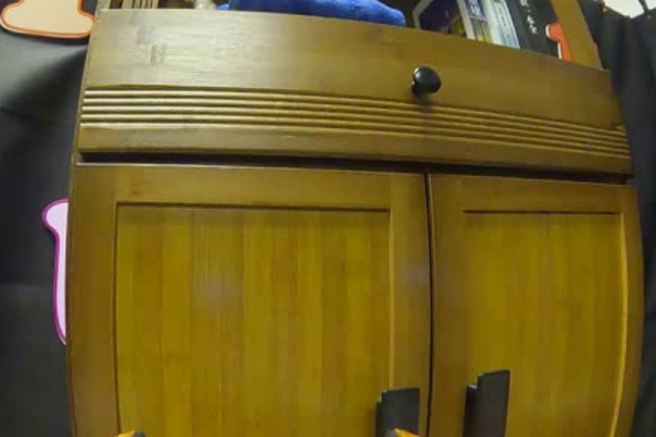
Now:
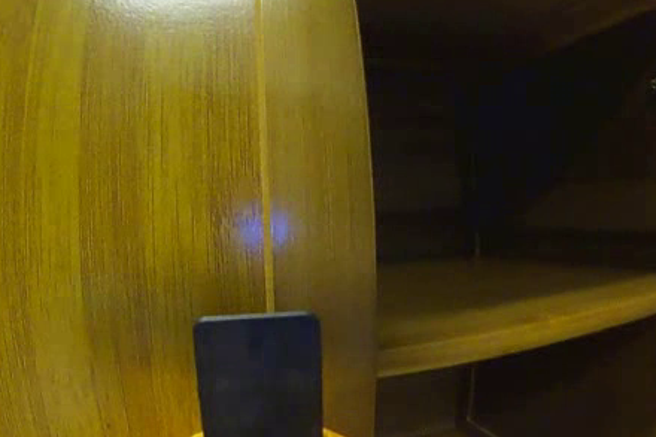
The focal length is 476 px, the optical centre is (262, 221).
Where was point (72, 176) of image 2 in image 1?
[317, 340]
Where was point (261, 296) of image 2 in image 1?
[387, 385]
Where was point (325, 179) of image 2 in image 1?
[414, 339]
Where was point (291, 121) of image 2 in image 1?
[403, 316]
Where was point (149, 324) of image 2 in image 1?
[345, 398]
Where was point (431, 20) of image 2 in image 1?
hidden
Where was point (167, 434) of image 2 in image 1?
out of view
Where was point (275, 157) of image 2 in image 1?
[396, 331]
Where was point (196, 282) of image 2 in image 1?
[364, 380]
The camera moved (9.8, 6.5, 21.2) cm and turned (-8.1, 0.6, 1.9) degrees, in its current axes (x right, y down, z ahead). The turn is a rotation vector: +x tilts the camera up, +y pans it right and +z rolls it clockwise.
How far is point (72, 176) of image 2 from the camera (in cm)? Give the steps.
Match in image 1: (317, 340)
Lens distortion: too large to triangulate
Estimated depth ≈ 13.7 cm
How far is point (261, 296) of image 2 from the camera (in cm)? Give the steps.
Match in image 1: (387, 385)
Lens distortion: too large to triangulate
Estimated depth ≈ 14.6 cm
